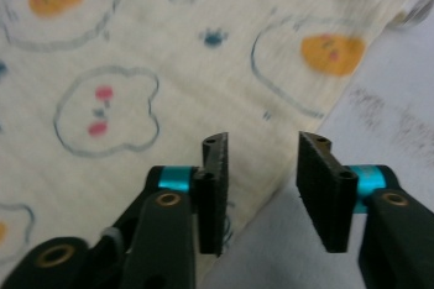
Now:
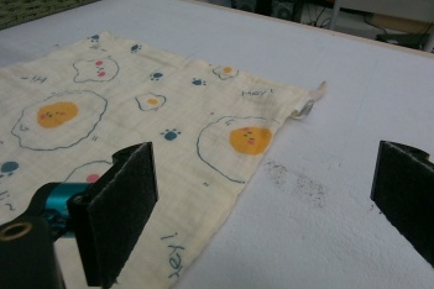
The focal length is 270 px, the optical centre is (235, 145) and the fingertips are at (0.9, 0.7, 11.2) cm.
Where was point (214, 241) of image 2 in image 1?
[278, 200]
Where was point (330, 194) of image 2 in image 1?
out of view
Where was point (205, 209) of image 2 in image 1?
[266, 152]
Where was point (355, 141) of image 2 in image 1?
out of view
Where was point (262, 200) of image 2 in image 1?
[348, 147]
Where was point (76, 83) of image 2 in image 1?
out of view
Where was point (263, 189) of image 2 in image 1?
[350, 131]
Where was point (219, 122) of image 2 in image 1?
[284, 25]
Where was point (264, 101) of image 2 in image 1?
out of view
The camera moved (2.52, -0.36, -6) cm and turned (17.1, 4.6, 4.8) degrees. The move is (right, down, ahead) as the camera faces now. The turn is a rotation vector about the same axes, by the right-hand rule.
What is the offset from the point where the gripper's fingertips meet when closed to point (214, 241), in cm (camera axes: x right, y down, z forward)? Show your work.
Same point in image 1: (278, 200)
Lens distortion: small
Without the rotation = (278, 200) rotated by (-17.1, -4.6, -4.8) degrees = (268, 288)
Disparity in x = 268 - 214 = 54 px
Pixels from centre = 268 - 235 = 33 px
Depth = (focal length * move right - pixels from centre * move ahead) / disparity = (270 * 2.52 - 33 * (-6)) / 54 = (680.4 - (-198)) / 54 = 878.4 / 54 = 16.3 cm
Right of the camera = (x - centre x) * depth / focal length = (214 - 235) * 16.3 / 270 = -1.3 cm
Down from the camera = (y - centre y) * depth / focal length = (241 - 145) * 16.3 / 270 = 5.8 cm
Offset = (right, down, depth) - fingertips = (-1.3, 5.8, 16.3) - (0.9, 0.7, 11.2) = (-2.2, 5.1, 5.1) cm
Between the fingers? no
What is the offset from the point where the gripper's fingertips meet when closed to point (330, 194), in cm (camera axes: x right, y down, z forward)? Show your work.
Same point in image 1: out of view, so can't triangulate
Estimated depth ≈ 18.6 cm
Right of the camera = (x - centre x) * depth / focal length = (330 - 235) * 18.6 / 270 = 6.5 cm
Down from the camera = (y - centre y) * depth / focal length = (194 - 145) * 18.6 / 270 = 3.4 cm
Offset = (right, down, depth) - fingertips = (6.5, 3.4, 18.6) - (0.9, 0.7, 11.2) = (5.6, 2.7, 7.4) cm
Between the fingers? no
